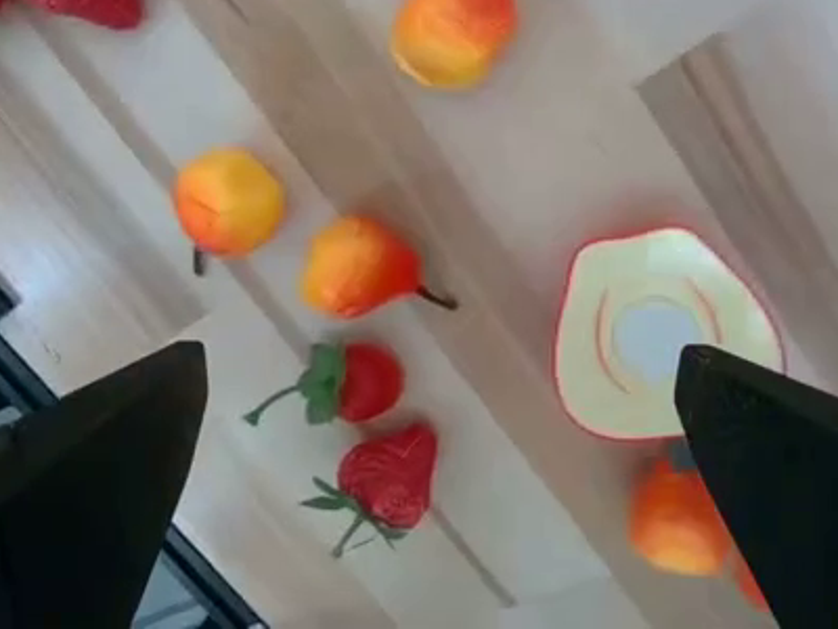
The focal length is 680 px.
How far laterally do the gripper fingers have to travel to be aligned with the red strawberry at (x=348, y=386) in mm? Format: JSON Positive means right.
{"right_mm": -21}

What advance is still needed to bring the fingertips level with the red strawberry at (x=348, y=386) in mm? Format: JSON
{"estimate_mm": 89}

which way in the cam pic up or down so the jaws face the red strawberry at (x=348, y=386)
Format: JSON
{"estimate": "down"}

